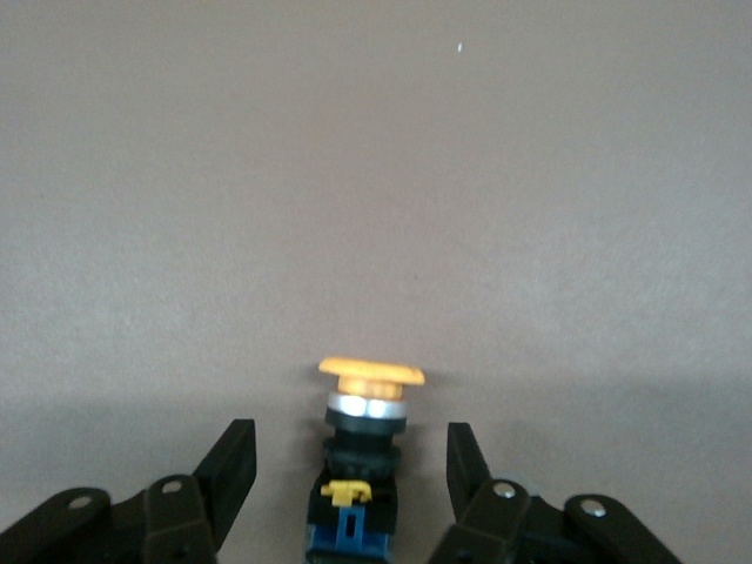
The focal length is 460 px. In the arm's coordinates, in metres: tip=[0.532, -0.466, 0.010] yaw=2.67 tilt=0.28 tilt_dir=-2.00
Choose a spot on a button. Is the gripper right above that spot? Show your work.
Button: pixel (358, 471)
Where the gripper would land: (351, 459)
Error right in the picture ~ 0.004 m
Error up in the picture ~ -0.002 m
Picture right, in the arm's axes = (cos(yaw), sin(yaw)) = (cos(2.67), sin(2.67)) = (-0.891, 0.454)
Picture up, in the arm's axes = (-sin(yaw), cos(yaw)) = (-0.454, -0.891)
Move = error right * picture right + error up * picture up = 0.004 * (-0.891, 0.454) + (-0.002) * (-0.454, -0.891) = (-0.003, 0.004) m
Target = tip + move = (0.532, -0.466) + (-0.003, 0.004) = (0.529, -0.462) m
Length of the move = sqrt((-0.003)**2 + 0.004**2) = 0.005 m
Lined up (within 0.02 m)? 0.005 < 0.02, so yes
